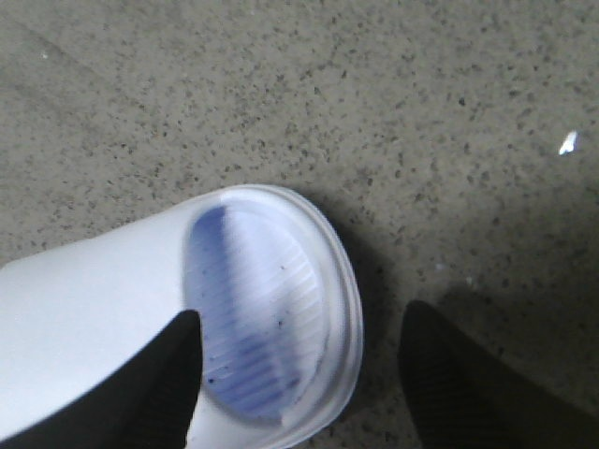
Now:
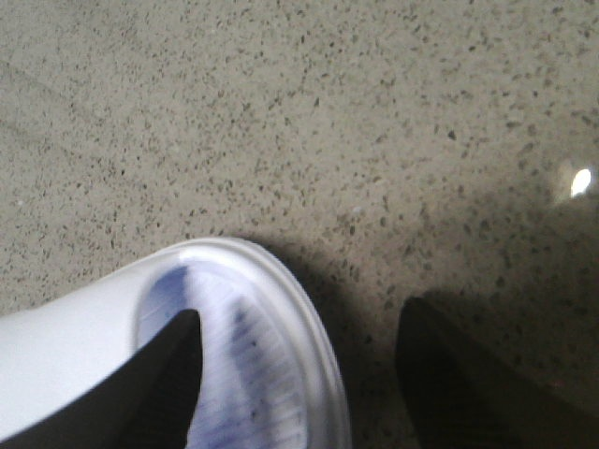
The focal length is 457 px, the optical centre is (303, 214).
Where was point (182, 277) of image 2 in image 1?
[220, 217]
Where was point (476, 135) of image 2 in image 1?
[483, 101]
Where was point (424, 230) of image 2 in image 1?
[433, 180]
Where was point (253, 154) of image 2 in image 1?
[284, 119]
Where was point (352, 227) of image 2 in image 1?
[370, 179]
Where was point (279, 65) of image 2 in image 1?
[311, 42]
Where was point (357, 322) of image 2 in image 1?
[370, 257]
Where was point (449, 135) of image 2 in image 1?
[460, 101]
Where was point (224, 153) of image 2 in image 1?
[258, 118]
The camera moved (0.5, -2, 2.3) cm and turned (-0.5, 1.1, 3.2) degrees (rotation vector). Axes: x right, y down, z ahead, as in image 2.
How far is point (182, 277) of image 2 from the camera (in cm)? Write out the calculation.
Same point in image 1: (220, 217)
Lens distortion: small
With the camera's turn undone = (220, 217) rotated by (0.5, -1.1, -3.2) degrees = (211, 218)
Disparity in y = 218 − 277 = -59 px
Pixels from centre = 218 − 214 = 4 px
Depth = (focal length × move down − pixels from centre × move ahead) / disparity = (457 × (-2) − 4 × 2.3) / (-59) = (-914 − 9.2) / (-59) = -923.2 / (-59) = 15.6 cm
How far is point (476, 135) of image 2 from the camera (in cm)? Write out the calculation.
Same point in image 1: (483, 101)
Lens distortion: small
With the camera's turn undone = (483, 101) rotated by (0.5, -1.1, -3.2) degrees = (467, 88)
Disparity in y = 88 − 135 = -47 px
Pixels from centre = 88 − 214 = -126 px
Depth = (focal length × move down − pixels from centre × move ahead) / disparity = (457 × (-2) − (-126) × 2.3) / (-47) = (-914 − (-289.8)) / (-47) = -624.2 / (-47) = 13.3 cm
